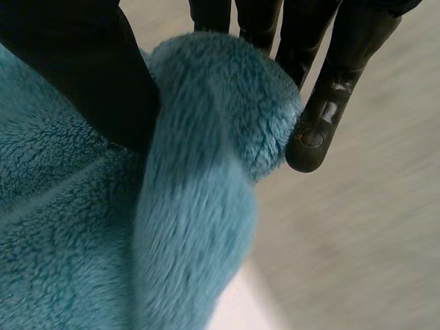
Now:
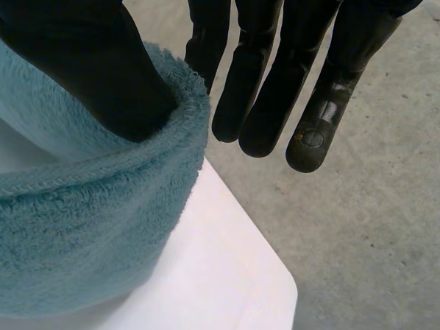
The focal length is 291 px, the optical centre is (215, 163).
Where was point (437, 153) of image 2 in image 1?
out of view
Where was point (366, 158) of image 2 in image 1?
[436, 245]
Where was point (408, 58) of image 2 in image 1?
out of view
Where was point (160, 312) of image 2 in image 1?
out of view
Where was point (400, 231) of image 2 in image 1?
out of view
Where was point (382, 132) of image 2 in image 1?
out of view
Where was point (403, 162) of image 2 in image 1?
out of view
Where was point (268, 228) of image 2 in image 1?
[294, 318]
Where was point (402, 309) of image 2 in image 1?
out of view
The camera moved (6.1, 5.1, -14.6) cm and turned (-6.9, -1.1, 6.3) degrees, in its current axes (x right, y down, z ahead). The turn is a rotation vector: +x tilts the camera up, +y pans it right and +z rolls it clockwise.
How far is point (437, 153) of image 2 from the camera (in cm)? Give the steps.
In image 1: out of view, so can't triangulate
Depth by eye ≈ 58.9 cm
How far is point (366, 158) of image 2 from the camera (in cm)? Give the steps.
In image 1: (436, 245)
Lens distortion: small
Without the rotation = (436, 245) rotated by (6.9, 1.1, -6.3) degrees = (446, 185)
Shift in x = 446 - 366 = 80 px
Pixels from centre = 446 - 215 = 231 px
Depth = (focal length · move right - pixels from centre · move ahead) / shift = (291 · 6.1 - 231 · (-14.6)) / 80 = (1775.1 - (-3372.6)) / 80 = 5147.7 / 80 = 64.3 cm
